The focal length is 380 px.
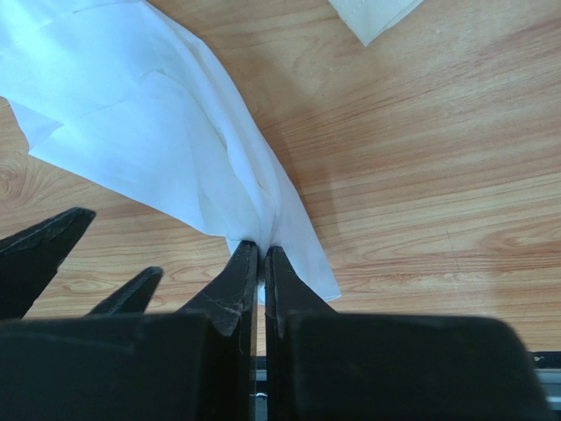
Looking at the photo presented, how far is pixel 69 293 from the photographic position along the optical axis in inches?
10.67

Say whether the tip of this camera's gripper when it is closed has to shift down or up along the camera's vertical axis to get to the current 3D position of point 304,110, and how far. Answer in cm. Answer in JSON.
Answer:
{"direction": "up", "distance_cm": 6.1}

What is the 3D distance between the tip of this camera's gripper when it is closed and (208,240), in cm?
7.7

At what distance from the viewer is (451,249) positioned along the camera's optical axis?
18.8 cm

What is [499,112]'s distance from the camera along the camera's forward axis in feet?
0.500

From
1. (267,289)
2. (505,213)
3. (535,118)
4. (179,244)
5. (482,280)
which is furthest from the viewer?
(179,244)

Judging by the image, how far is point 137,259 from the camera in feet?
0.780

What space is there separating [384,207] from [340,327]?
0.157m

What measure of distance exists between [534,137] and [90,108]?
20.3 centimetres

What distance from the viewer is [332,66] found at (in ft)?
0.512

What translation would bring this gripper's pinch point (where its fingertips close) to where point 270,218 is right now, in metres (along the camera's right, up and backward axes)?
(0.003, 0.014, 0.009)

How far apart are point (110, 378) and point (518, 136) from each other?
0.566 feet

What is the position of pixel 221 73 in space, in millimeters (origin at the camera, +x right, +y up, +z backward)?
(-26, 60, -165)

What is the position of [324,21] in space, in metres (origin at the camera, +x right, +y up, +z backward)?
(0.017, 0.074, -0.148)

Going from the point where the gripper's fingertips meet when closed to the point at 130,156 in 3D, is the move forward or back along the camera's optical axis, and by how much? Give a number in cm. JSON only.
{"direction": "forward", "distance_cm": 4.8}

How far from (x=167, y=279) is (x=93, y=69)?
13.1 cm

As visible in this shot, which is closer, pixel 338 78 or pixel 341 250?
pixel 338 78

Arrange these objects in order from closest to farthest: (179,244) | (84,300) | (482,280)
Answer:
(482,280) → (179,244) → (84,300)

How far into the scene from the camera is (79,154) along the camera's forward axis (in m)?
0.203

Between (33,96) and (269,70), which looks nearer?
(269,70)

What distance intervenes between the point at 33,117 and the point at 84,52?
0.054 m

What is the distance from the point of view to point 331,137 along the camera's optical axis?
6.75 inches

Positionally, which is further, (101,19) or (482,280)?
(482,280)

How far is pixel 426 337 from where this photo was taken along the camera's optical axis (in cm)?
3.3

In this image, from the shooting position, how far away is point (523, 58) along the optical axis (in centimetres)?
14.1

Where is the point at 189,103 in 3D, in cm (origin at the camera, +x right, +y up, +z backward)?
(-4.3, 5.0, -17.4)

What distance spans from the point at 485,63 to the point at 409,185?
0.057 m
